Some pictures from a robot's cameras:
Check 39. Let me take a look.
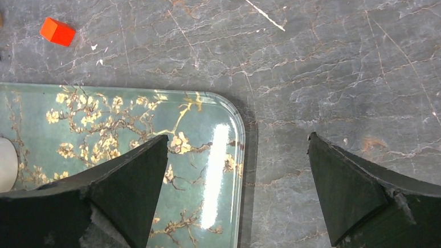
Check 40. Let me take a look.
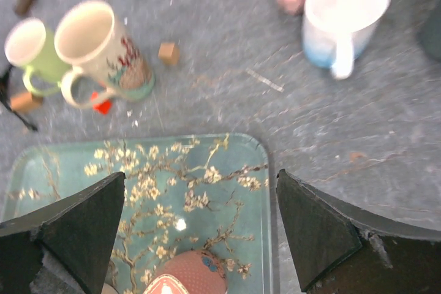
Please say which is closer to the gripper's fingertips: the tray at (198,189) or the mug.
the tray
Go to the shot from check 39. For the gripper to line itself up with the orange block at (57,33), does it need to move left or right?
left
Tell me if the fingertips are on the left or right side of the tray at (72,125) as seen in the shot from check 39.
right
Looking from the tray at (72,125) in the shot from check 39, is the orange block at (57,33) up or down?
up
